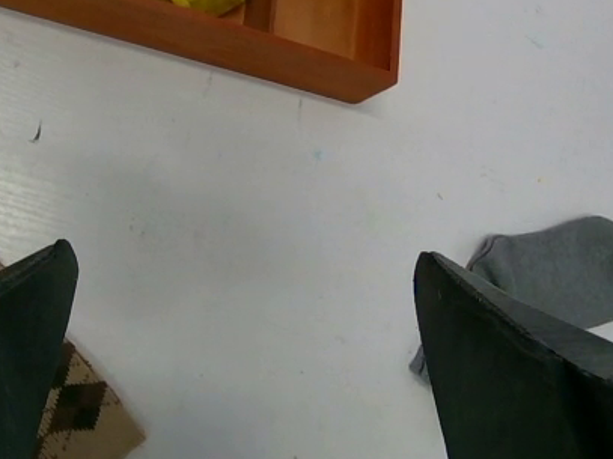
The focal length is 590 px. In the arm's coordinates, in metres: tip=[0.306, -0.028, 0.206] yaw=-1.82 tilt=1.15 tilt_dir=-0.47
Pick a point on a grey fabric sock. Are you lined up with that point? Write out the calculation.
Grey fabric sock: at (586, 270)
Spot straight below the gripper: (100, 292)
Error right in the picture ≈ 0.386 m
Error up in the picture ≈ 0.029 m
Picture right, in the arm's axes = (cos(yaw), sin(yaw)) = (cos(-1.82), sin(-1.82)) = (-0.247, -0.969)
Picture up, in the arm's axes = (-sin(yaw), cos(yaw)) = (0.969, -0.247)
Move = error right × picture right + error up × picture up = 0.386 × (-0.247, -0.969) + 0.029 × (0.969, -0.247) = (-0.067, -0.381) m
Target = tip + move = (0.306, -0.028) + (-0.067, -0.381) = (0.239, -0.409) m
Length of the move = √((-0.067)² + (-0.381)²) = 0.387 m
Lined up (within 0.02 m)? 0.387 ≥ 0.02, so no
